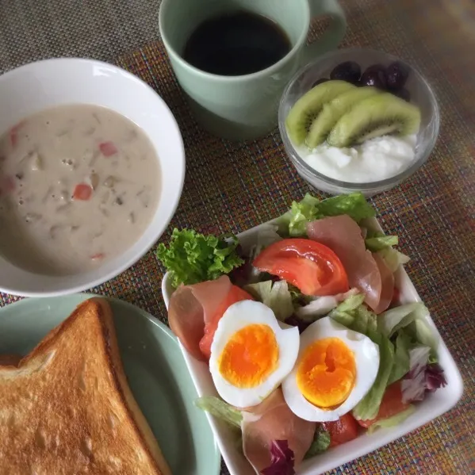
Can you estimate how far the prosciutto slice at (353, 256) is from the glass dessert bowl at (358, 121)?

around 7.8 cm

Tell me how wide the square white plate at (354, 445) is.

around 14.1 cm

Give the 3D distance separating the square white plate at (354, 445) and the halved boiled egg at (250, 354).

around 7.5 cm

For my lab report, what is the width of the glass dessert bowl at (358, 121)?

around 9.3 cm

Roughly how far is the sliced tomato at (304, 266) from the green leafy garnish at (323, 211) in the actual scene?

around 4.2 cm

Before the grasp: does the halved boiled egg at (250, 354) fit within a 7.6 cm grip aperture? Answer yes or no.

yes

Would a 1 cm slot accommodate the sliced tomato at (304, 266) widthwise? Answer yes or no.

no

